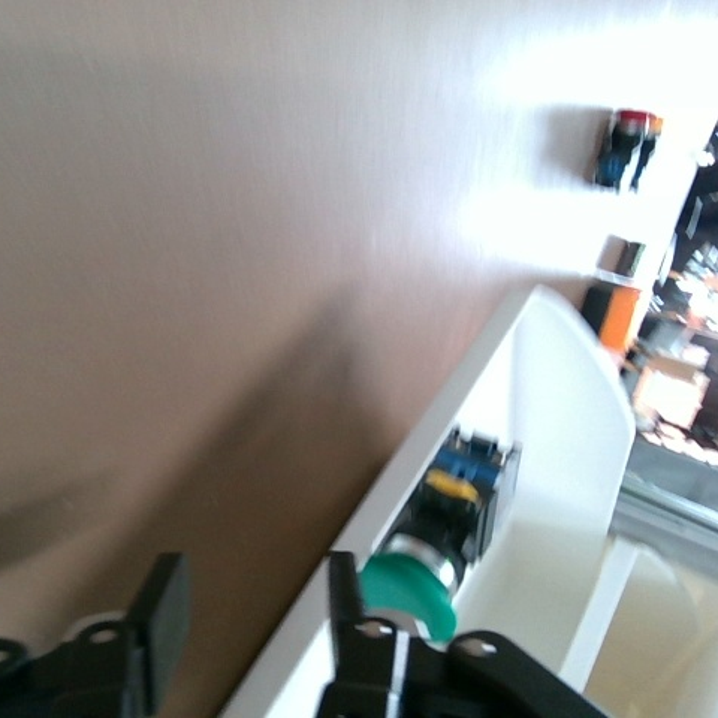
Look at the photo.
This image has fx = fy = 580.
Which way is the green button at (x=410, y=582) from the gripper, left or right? Right
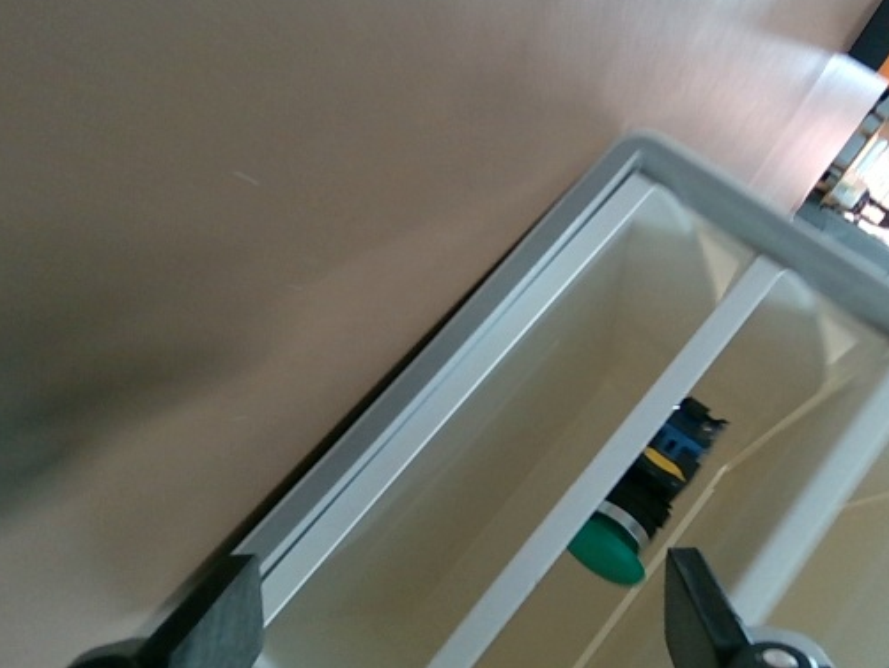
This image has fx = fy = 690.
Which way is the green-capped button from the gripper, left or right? Right
